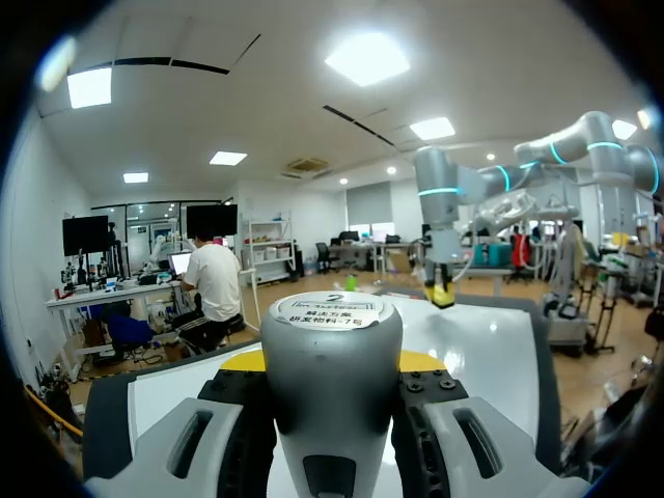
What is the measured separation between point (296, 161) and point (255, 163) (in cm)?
83.1

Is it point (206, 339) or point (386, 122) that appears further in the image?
point (386, 122)

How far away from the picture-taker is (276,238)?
5.215 m

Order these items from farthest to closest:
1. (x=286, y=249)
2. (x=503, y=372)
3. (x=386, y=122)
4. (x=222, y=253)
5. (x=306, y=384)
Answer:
(x=286, y=249), (x=386, y=122), (x=222, y=253), (x=503, y=372), (x=306, y=384)

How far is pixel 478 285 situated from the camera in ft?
10.570

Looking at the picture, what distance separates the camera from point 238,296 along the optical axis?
5.501 feet

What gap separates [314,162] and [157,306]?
153.80 inches

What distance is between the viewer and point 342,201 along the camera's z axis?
21.332 ft

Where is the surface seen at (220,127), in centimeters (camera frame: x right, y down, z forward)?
(-162.0, -179.8, 233.2)

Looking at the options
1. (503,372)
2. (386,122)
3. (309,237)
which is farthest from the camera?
(309,237)

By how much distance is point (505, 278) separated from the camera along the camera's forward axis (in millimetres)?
3378

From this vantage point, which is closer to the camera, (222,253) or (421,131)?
(222,253)

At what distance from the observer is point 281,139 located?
10.064 ft

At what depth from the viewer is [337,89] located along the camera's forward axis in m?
1.922

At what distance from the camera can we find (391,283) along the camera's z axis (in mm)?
4216

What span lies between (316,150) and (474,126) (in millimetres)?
2784

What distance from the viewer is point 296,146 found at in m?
3.399

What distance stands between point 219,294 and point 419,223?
489.7cm

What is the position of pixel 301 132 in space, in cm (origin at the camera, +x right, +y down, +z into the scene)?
(-54.6, -187.9, 290.1)

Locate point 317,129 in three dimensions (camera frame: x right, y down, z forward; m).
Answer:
(-0.292, -1.899, 2.864)

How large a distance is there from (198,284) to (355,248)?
453.6cm

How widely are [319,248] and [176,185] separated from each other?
13.766 feet

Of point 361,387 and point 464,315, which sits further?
point 464,315
